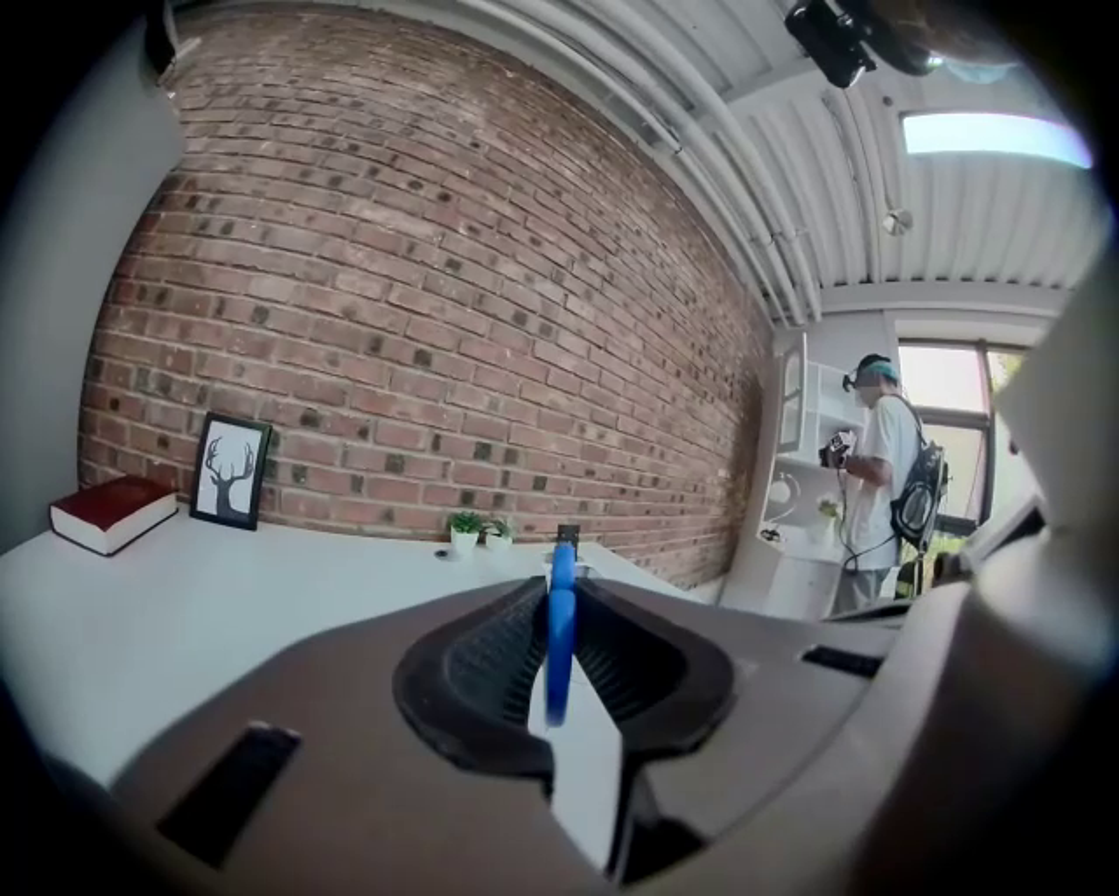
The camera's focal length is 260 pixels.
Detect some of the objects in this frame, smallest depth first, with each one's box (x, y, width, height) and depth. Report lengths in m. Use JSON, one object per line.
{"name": "small potted plant", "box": [449, 511, 35, 45], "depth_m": 0.556}
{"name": "small potted plant", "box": [486, 518, 28, 33], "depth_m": 0.592}

